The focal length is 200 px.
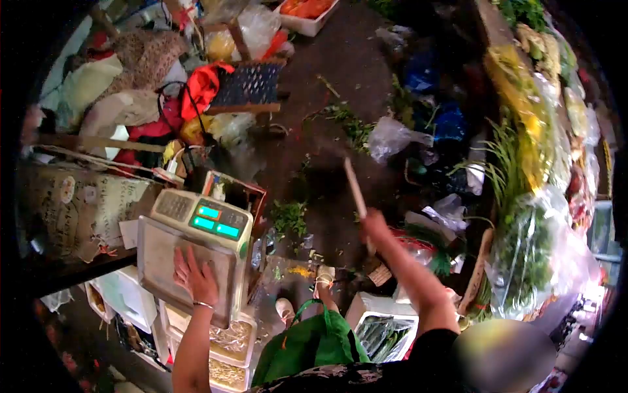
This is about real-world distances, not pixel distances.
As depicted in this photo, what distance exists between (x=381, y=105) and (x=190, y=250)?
1.076 meters

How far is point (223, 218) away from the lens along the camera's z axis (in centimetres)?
47.5

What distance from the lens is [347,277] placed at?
3.387 ft

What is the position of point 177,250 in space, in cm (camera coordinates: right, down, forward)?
(-35.9, 13.4, 39.3)

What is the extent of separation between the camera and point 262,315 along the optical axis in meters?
1.015

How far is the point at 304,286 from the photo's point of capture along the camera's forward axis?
42.19 inches

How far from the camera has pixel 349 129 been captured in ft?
3.313

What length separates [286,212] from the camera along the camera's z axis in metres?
0.966

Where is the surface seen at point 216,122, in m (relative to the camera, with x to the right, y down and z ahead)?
(-0.448, -0.319, 0.732)

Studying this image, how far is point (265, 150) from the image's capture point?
37.01 inches

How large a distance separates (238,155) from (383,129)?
0.732 metres

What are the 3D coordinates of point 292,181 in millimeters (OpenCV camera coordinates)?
(-147, -79, 996)

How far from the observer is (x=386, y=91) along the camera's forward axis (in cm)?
98.6

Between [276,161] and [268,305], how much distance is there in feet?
2.686

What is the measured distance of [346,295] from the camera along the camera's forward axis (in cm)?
103.6

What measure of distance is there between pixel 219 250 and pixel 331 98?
0.936 m
